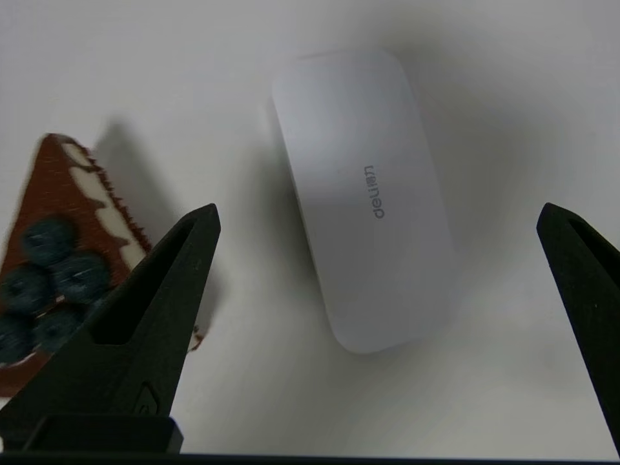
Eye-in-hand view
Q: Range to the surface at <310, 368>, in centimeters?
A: The camera is 20.2 centimeters from the surface at <310, 368>.
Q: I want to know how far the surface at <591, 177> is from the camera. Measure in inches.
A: Close to 9.1 inches.
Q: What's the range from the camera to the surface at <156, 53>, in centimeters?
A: That's 20.3 centimeters.
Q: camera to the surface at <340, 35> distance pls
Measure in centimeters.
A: Somewhere near 21.7 centimeters.
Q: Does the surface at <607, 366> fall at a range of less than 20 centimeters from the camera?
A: yes
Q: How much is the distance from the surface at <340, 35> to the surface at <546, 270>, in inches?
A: Looks like 6.7 inches.
